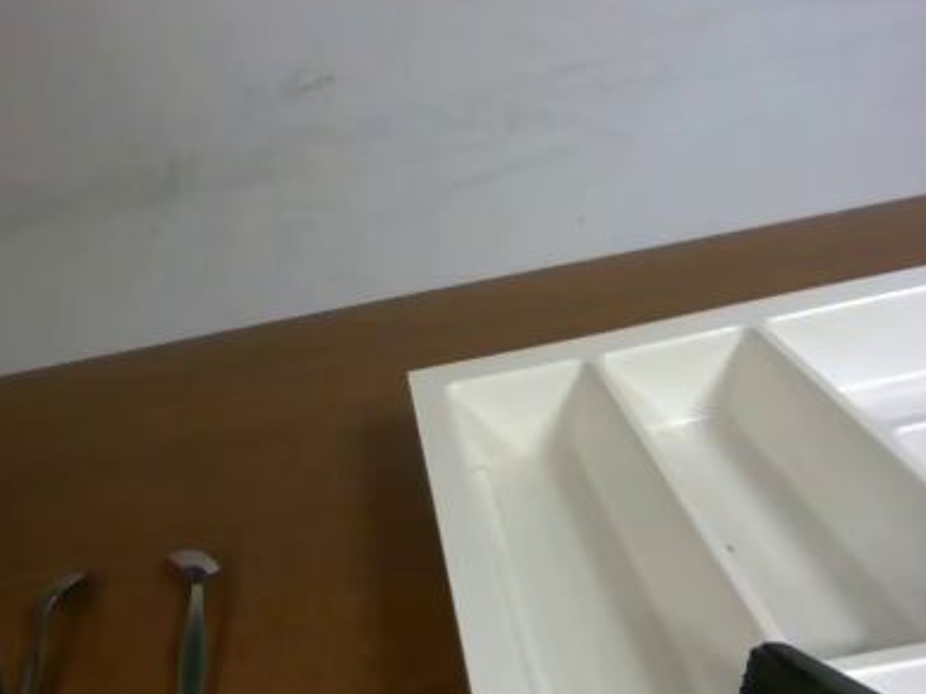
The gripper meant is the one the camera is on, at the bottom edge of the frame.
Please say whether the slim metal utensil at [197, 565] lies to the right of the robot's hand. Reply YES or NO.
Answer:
NO.
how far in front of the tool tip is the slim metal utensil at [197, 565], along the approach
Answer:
The forward offset of the slim metal utensil at [197, 565] from the gripper's fingertips along the approach axis is 9.6 in.
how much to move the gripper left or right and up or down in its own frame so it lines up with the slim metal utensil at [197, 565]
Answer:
To center the slim metal utensil at [197, 565] on the tool axis, the gripper moves 3.6 in left and 6.5 in down.
